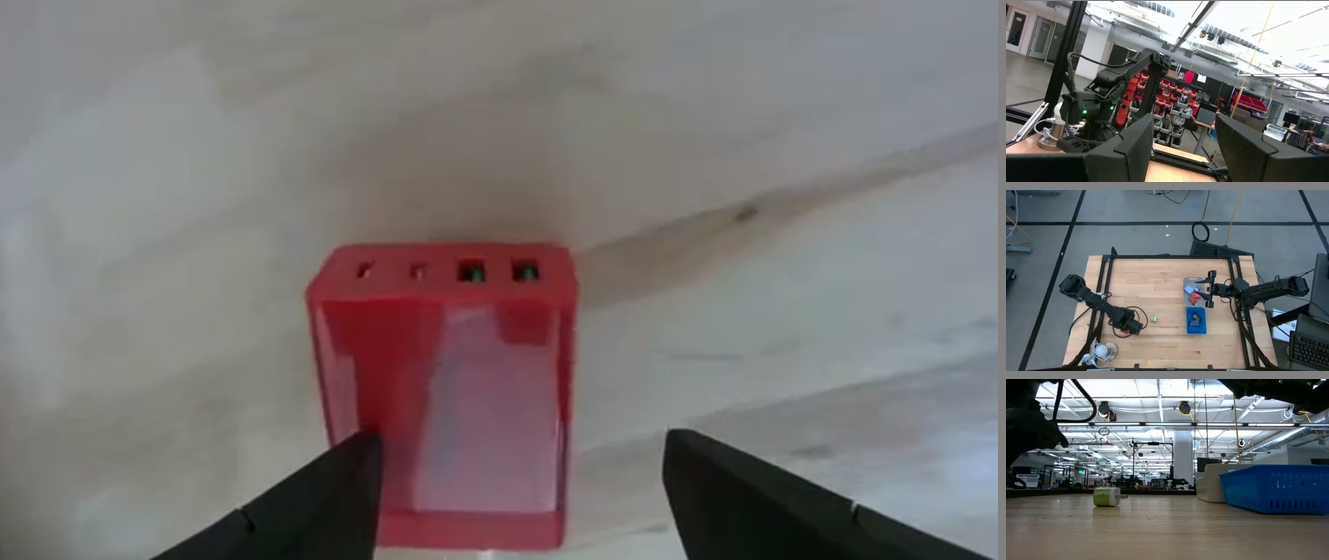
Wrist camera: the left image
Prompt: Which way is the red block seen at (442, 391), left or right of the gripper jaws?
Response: Left.

